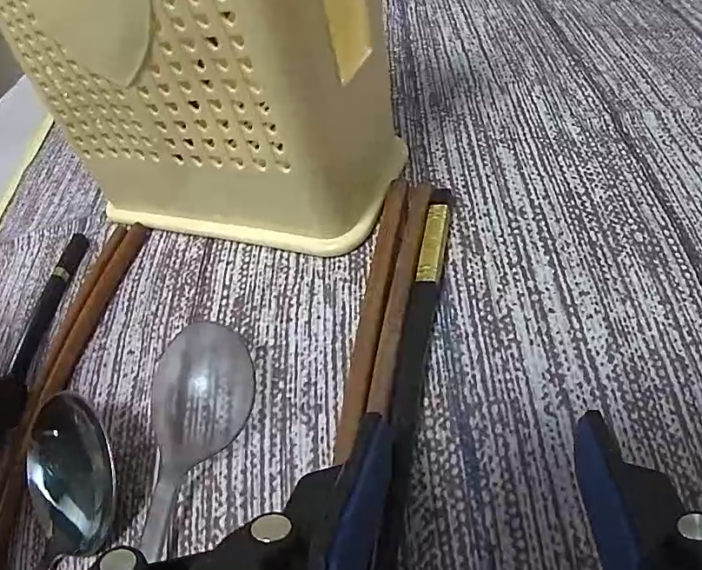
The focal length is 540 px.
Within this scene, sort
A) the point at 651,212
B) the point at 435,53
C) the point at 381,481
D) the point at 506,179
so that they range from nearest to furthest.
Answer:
the point at 381,481, the point at 651,212, the point at 506,179, the point at 435,53

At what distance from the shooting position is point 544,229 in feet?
0.545

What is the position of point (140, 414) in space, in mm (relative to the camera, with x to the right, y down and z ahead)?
(-70, 40, 160)

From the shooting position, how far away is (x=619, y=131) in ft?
0.623

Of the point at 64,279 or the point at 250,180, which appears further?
the point at 64,279

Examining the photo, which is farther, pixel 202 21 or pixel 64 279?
pixel 64 279

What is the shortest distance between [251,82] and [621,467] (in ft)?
0.412

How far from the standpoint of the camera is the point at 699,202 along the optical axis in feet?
0.517

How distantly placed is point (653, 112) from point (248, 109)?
0.163 meters

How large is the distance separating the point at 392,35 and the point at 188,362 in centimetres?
21.4

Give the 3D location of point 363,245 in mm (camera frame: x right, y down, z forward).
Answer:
(4, -13, 181)

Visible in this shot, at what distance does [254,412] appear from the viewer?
0.151 metres

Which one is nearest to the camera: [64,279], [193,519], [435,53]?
[193,519]

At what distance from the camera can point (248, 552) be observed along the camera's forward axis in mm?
76

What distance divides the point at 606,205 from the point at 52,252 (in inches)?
9.40

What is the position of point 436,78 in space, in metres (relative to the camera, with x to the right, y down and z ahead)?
(0.037, -0.097, 0.237)

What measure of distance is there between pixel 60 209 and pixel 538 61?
25.0 centimetres

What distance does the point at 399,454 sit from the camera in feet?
0.435

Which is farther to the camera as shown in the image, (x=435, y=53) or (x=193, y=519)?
(x=435, y=53)

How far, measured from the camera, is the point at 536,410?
0.130 m

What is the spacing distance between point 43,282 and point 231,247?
10.1cm

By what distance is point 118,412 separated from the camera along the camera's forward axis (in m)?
0.163

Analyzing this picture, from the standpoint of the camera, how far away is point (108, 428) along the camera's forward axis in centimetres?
16.0
